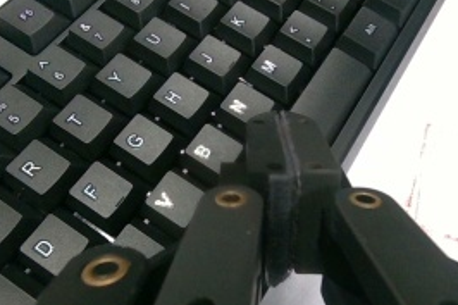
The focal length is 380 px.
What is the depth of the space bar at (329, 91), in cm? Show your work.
Physical size ~ 1.6 cm
Edges: (312, 80), (352, 107)
Size in the image = sqrt((352 - 312)**2 + (107 - 80)**2) = 48 px
Depth = focal length * physical size / size in the image = 380 * 1.6 / 48 = 12.7 cm
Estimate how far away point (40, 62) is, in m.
0.117
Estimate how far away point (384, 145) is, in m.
0.141
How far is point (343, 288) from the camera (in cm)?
7.4
